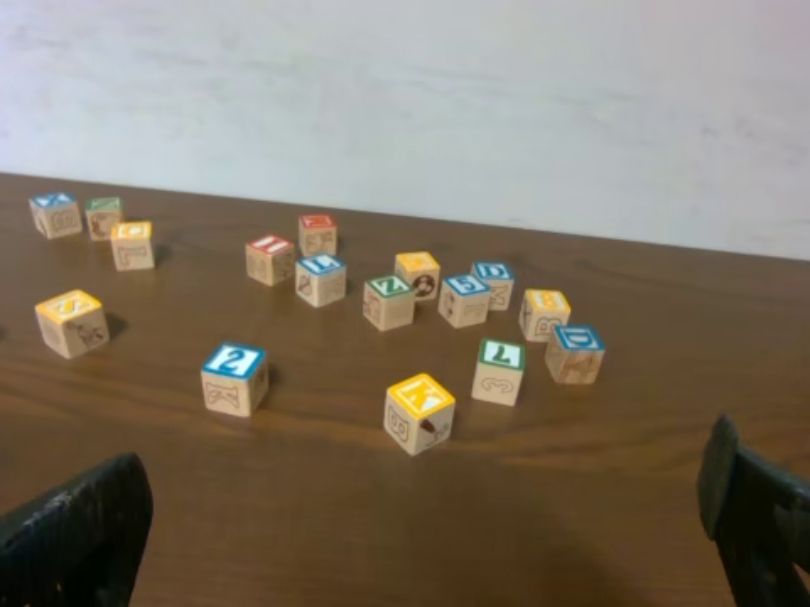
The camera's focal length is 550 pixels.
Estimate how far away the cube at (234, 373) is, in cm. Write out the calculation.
Actual size ≈ 4.2 cm
Edge pixels: (234, 344), (234, 413)
Size in pixels = 413 − 344 = 69 px
Distance = focal length × actual size ÷ size in pixels = 550 × 4.2 ÷ 69 = 33.5 cm
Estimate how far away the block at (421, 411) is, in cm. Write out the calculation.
Actual size ≈ 4.6 cm
Edge pixels: (385, 428), (452, 397)
Size in pixels = √((452 − 385)² + (428 − 397)²) = 74 px
Distance = focal length × actual size ÷ size in pixels = 550 × 4.6 ÷ 74 = 34.2 cm
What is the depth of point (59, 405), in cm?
32.6
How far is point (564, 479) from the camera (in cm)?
31.8
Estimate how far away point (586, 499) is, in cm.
30.7
